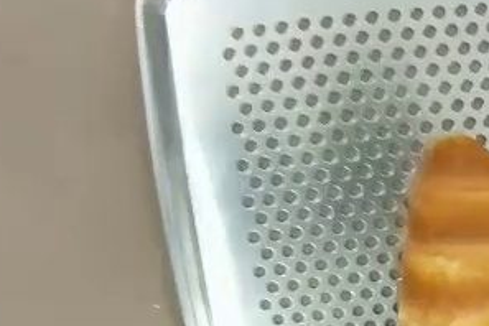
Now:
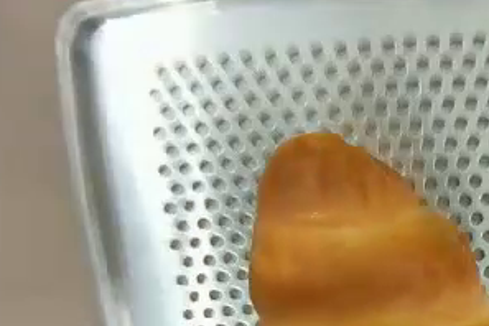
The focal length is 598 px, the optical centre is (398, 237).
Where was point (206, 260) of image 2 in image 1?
[279, 216]
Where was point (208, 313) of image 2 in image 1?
[279, 269]
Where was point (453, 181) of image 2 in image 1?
out of view
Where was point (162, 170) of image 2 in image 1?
[235, 127]
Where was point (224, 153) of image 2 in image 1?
[301, 109]
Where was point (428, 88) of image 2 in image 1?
out of view
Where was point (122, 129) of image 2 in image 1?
[195, 87]
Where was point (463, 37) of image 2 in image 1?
out of view
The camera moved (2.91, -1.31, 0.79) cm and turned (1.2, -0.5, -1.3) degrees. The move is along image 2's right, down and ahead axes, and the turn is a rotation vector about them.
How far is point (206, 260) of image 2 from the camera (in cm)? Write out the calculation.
In image 1: (279, 216)
Lens distortion: too large to triangulate
Estimated depth ≈ 21.6 cm
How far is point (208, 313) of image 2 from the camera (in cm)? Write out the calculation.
In image 1: (279, 269)
Lens distortion: too large to triangulate
Estimated depth ≈ 22.2 cm
